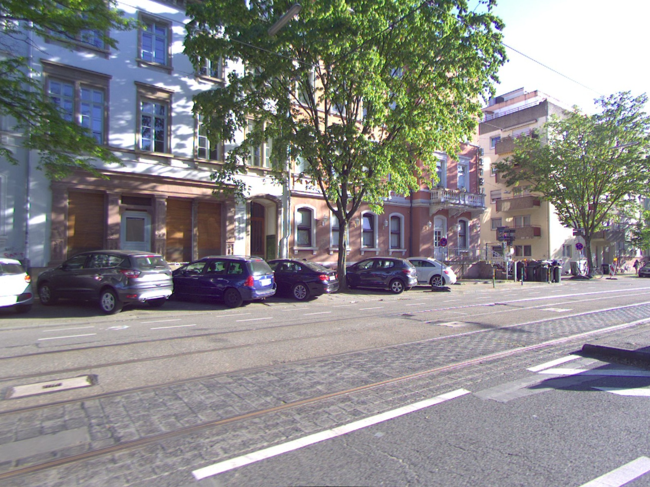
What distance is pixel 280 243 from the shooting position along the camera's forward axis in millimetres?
20931

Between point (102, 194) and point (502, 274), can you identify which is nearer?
point (102, 194)

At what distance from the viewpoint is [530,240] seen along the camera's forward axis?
1493 inches

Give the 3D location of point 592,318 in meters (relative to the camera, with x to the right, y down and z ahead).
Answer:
(6.07, 1.64, 8.97)

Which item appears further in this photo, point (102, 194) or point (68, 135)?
point (102, 194)

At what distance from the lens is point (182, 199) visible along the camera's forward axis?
60.5ft

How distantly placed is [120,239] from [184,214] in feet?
9.35

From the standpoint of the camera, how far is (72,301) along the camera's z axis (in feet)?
41.3

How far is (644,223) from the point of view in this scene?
47.5 meters

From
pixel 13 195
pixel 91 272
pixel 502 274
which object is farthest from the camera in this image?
pixel 502 274

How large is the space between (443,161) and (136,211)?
64.1ft

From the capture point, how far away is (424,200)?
2601 centimetres

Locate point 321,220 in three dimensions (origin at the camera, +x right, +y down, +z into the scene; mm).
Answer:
(-196, -1221, 22498)

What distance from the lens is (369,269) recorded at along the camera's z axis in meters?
17.8

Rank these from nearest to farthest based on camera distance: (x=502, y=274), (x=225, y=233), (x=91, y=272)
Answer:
(x=91, y=272)
(x=225, y=233)
(x=502, y=274)

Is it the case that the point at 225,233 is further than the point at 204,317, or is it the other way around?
the point at 225,233

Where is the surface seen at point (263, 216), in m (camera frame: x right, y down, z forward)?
(-3.35, -1.44, 21.93)

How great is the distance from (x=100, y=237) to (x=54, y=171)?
12.8 ft

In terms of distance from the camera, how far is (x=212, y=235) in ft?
62.9

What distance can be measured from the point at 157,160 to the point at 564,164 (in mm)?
31451

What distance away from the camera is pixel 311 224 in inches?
868

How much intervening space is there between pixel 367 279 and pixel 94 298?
34.9 feet

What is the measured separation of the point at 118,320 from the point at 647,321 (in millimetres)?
11567
